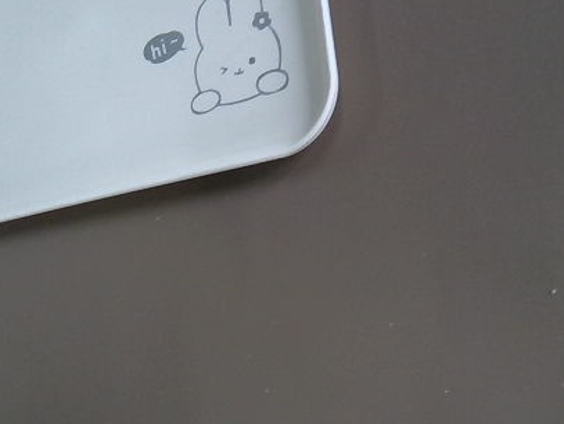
pixel (298, 35) camera depth:
324 mm
pixel (531, 281) vs pixel (179, 396) nearer camera:
pixel (531, 281)
pixel (17, 214) observed depth:
400 mm
